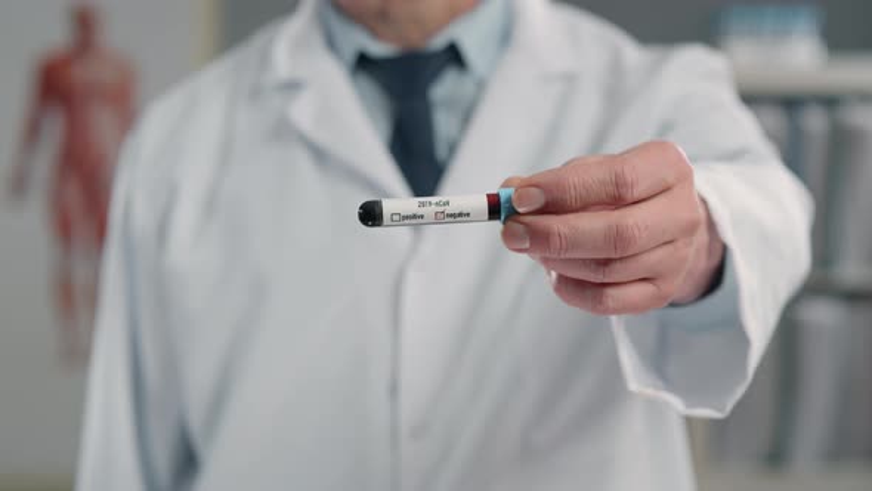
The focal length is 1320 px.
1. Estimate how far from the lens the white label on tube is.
738 millimetres
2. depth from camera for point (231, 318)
1019 millimetres
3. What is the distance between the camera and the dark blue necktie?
1025 millimetres
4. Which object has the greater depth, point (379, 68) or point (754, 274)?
point (379, 68)
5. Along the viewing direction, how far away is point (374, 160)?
1006 millimetres
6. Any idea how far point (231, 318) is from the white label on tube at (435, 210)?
331 millimetres
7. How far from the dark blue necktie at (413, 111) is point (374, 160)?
52 millimetres
